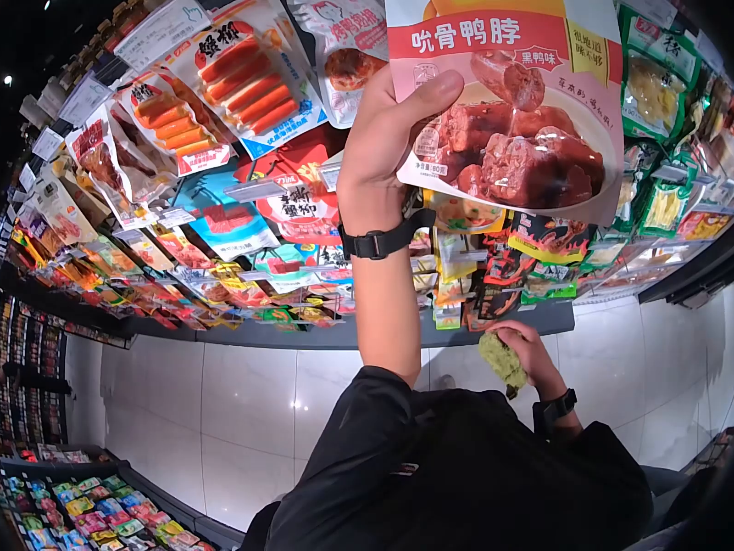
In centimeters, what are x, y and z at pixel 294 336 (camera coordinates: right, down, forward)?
(-43.6, 37.5, 164.6)

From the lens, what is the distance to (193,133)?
1.055 feet

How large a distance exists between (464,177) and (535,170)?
48 millimetres

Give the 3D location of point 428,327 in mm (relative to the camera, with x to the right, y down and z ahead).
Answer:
(320, 272, 1434)

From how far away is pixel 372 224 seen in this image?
0.247m

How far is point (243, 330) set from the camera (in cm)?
167.0

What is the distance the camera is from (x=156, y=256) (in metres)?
0.660

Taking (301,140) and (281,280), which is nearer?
(301,140)

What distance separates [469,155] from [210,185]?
0.491 metres

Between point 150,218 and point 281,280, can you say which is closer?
point 150,218

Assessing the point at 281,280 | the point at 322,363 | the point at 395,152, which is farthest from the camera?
the point at 322,363

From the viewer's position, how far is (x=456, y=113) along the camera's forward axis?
0.162 m

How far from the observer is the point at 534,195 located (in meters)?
0.147

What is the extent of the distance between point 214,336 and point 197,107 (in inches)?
69.67

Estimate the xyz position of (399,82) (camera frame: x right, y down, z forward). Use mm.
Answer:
(27, -144, 174)

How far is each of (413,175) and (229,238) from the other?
525mm

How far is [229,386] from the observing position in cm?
172.3

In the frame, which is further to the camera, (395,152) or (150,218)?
(150,218)

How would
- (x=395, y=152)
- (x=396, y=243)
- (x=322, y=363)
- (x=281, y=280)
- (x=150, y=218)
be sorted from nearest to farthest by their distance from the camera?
(x=395, y=152) → (x=396, y=243) → (x=150, y=218) → (x=281, y=280) → (x=322, y=363)

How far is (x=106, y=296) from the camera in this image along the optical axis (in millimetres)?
1220

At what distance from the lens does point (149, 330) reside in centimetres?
199.1

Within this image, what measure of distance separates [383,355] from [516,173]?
9.60 inches

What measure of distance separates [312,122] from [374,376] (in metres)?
0.350
